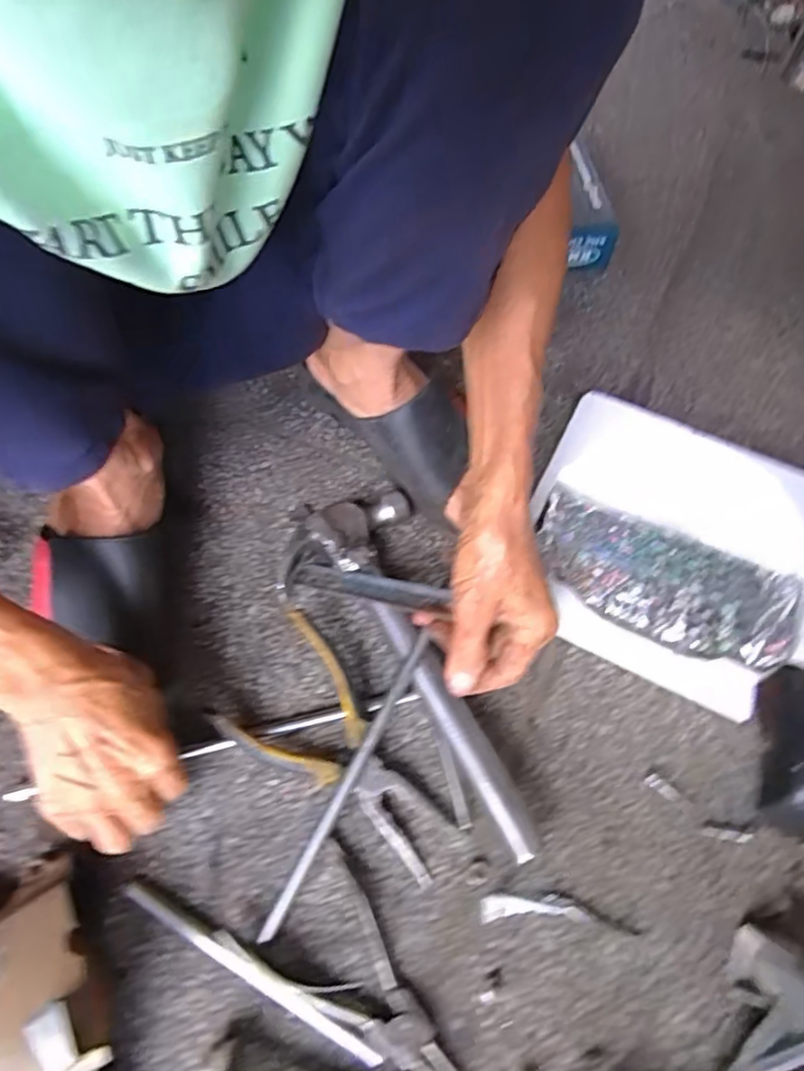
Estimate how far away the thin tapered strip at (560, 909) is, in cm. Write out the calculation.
Opposite edges: (480, 918), (638, 931)
True size parallel to the image plane ≈ 10.1 cm
Size in pixels = √((638 - 480)² + (931 - 918)²) = 159 px
Focal length ≈ 640 px
Depth = focal length × true size / size in pixels = 640 × 10.1 / 159 = 40.7 cm
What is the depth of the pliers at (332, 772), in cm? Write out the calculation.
Opposite edges: (290, 609), (425, 887)
True size parallel to the image plane ≈ 21.2 cm
Size in pixels = √((425 - 290)² + (887 - 609)²) = 309 px
Depth = focal length × true size / size in pixels = 640 × 21.2 / 309 = 43.9 cm
